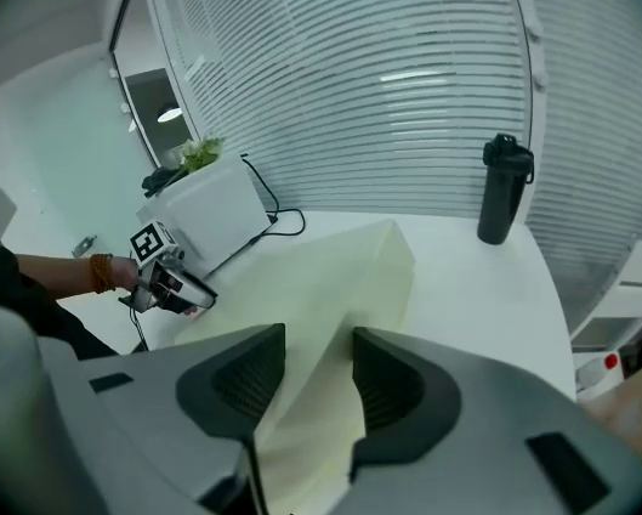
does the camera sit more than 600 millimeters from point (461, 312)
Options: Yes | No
No
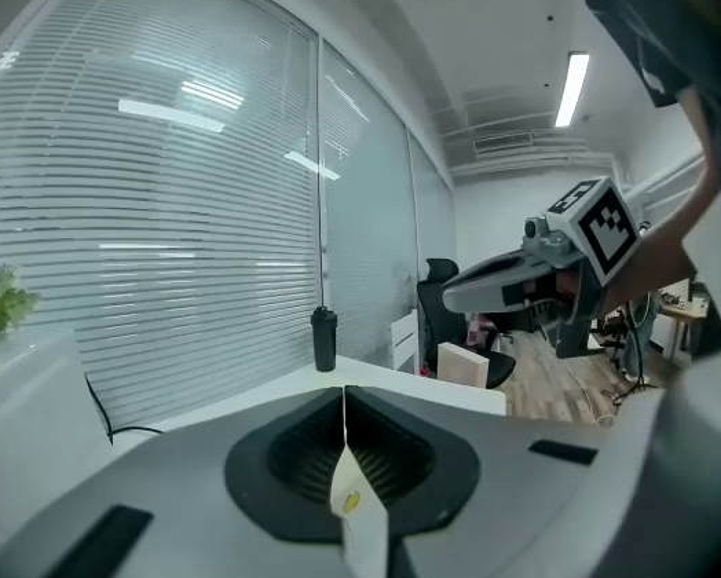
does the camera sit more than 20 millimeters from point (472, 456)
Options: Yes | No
Yes
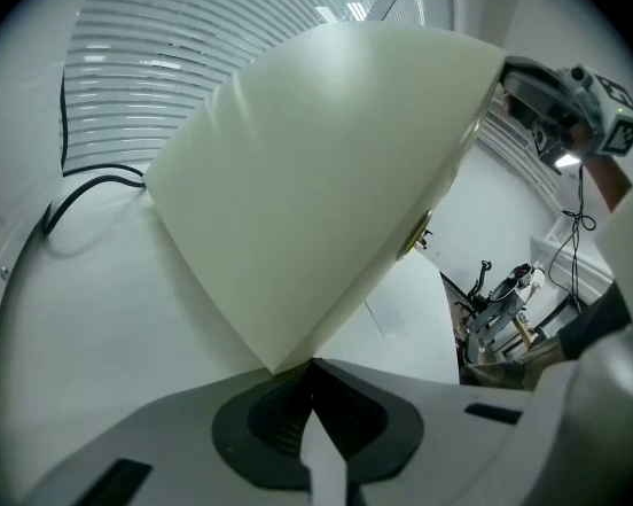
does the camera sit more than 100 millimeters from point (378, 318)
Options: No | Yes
Yes
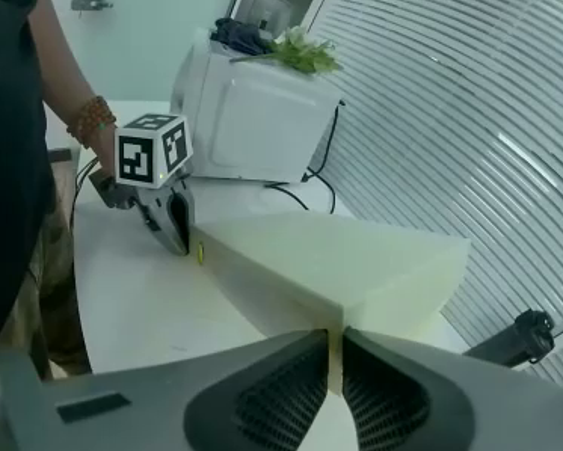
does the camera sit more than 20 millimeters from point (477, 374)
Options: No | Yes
Yes
